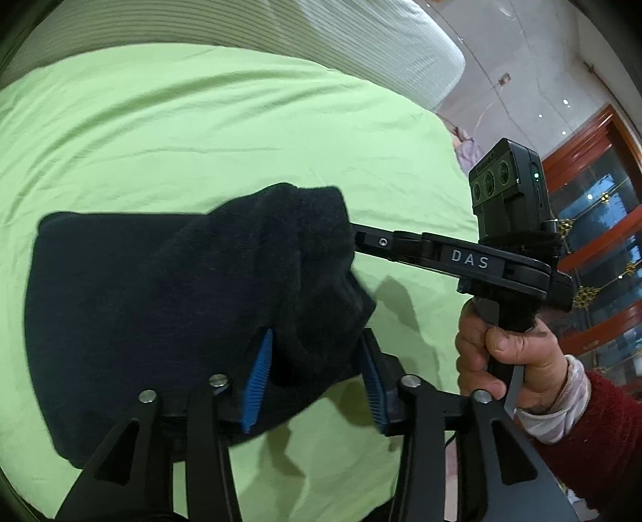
**Question:** What distance is the green bedsheet at [201, 133] from the camera at? Reply in plain English.
**Answer:** From the viewpoint of this photo, the green bedsheet at [201, 133] is 243 millimeters away.

**Question:** Compared with the dark navy pants at [161, 297], is the point at [147, 187] farther from the camera? Reply YES or NO.
**Answer:** YES

**Question:** Estimate, in the real 3D scene, the distance from the point at [147, 187] to the green bedsheet at [201, 133]. Reply in plain English.
**Answer:** Taking depth into account, the point at [147, 187] and the green bedsheet at [201, 133] are 103 millimeters apart.

**Question:** closer to camera: the point at [143, 286] or the point at [387, 425]? Reply in plain English.
**Answer:** Weighing the point at [143, 286] against the point at [387, 425] for camera distance, the nearer is the point at [387, 425].

**Question:** how far away is the point at [387, 425] from the point at [177, 369]
Reply in plain English.
**Answer:** The Euclidean distance from the point at [177, 369] to the point at [387, 425] measures 139 millimeters.

**Question:** Determine whether the point at [419, 467] is positioned at a distance of less than 22 millimeters from the camera. Reply YES or NO.
**Answer:** NO

